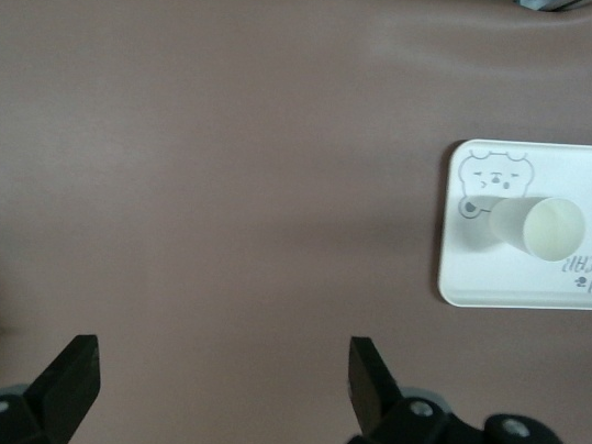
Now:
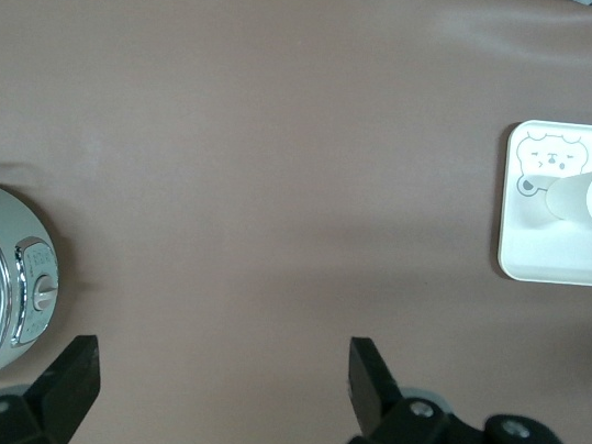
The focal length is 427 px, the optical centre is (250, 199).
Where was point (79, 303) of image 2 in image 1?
[0, 349]
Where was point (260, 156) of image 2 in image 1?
[184, 187]
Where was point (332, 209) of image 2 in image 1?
[263, 240]
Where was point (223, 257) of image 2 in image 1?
[150, 295]
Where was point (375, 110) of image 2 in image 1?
[307, 133]
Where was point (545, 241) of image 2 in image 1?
[487, 264]
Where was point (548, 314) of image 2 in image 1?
[489, 337]
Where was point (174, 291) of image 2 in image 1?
[99, 332]
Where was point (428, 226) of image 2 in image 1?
[366, 254]
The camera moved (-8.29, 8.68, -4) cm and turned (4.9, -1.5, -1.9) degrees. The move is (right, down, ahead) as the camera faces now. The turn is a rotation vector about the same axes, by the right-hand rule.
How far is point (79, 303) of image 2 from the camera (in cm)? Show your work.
In image 1: (0, 349)
Lens distortion: small
Corrected for the turn = (0, 349) rotated by (-4.9, 1.5, 1.9) degrees = (1, 380)
Disparity in x = 1 - 79 = -78 px
Pixels from centre = 1 - 250 = -249 px
Depth = (focal length * move right - pixels from centre * move ahead) / disparity = (427 * (-8.29) - (-249) * (-4)) / (-78) = (-3539.83 - 996) / (-78) = -4535.83 / (-78) = 58.2 cm
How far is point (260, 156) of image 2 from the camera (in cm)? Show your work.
In image 1: (184, 187)
Lens distortion: small
Corrected for the turn = (184, 187) rotated by (-4.9, 1.5, 1.9) degrees = (195, 222)
Disparity in y = 222 - 156 = 66 px
Pixels from centre = 222 - 199 = 23 px
Depth = (focal length * move down - pixels from centre * move ahead) / disparity = (427 * 8.68 - 23 * (-4)) / 66 = (3706.36 - (-92)) / 66 = 3798.36 / 66 = 57.6 cm
